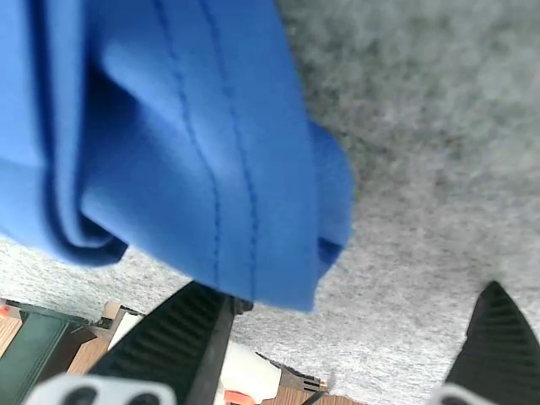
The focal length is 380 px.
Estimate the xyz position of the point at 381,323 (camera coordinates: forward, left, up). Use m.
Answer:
(0.146, -0.040, -0.046)

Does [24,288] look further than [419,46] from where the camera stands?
Yes

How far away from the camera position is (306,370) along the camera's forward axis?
0.214m

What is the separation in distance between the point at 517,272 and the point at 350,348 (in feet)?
0.312

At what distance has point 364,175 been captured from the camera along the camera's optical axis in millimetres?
86

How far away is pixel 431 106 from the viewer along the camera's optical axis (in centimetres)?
6.9

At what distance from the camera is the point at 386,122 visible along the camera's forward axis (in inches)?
2.92

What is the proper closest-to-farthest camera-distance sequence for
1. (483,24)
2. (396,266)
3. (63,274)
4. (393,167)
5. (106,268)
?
(483,24) → (393,167) → (396,266) → (106,268) → (63,274)

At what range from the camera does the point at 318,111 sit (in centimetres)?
7.6

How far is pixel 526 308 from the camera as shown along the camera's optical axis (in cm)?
11.3

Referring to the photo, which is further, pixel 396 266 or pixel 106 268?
pixel 106 268

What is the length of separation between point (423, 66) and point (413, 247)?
54 mm

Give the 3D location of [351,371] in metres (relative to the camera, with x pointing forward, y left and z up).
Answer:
(0.202, -0.039, -0.089)

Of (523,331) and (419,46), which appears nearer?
(419,46)

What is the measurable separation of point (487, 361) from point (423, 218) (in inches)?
1.33

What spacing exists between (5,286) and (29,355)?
2.00 inches

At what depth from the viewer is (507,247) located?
0.307 feet

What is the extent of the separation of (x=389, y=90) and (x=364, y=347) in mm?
133

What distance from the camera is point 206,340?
0.297 feet

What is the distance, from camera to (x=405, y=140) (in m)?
0.076

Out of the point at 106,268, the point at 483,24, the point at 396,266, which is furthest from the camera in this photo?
the point at 106,268

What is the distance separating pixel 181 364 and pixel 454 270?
0.076 m

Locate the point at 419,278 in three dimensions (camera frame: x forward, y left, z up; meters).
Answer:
(0.114, -0.042, -0.022)
